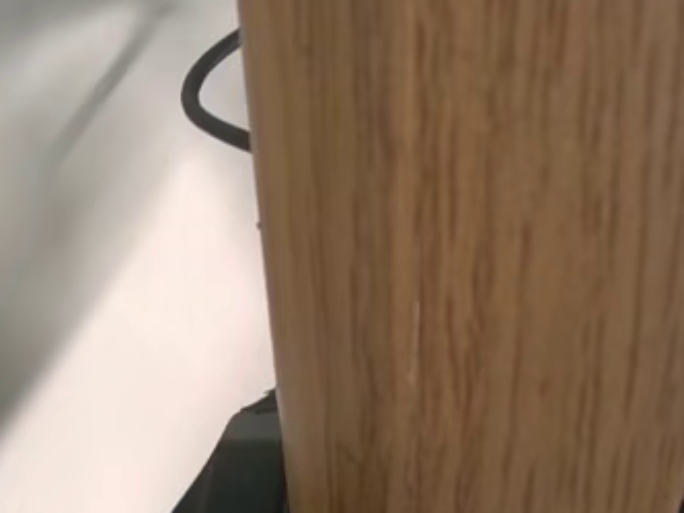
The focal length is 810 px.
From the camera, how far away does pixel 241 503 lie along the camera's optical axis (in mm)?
67

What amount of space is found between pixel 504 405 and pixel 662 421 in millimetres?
11

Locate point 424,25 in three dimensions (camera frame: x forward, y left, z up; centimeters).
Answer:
(4.9, -0.5, 1.3)

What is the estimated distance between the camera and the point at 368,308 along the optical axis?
2.07 inches

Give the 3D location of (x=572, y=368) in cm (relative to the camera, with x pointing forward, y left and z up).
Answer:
(5.3, -1.5, -0.8)

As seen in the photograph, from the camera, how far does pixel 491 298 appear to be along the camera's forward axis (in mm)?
52

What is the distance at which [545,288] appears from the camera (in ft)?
0.170

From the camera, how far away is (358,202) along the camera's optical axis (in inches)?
2.02

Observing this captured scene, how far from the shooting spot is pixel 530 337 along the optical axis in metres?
0.053

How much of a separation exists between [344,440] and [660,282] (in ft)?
0.078

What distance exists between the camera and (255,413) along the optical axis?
8.2cm

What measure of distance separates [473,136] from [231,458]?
0.127ft

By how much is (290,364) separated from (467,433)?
13 millimetres

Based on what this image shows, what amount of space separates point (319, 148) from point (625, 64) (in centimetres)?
1.9

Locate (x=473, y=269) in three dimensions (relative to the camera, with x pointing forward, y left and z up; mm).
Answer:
(52, -8, -1)

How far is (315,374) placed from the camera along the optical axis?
0.056m

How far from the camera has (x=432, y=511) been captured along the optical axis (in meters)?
0.057

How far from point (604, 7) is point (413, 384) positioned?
0.085 ft
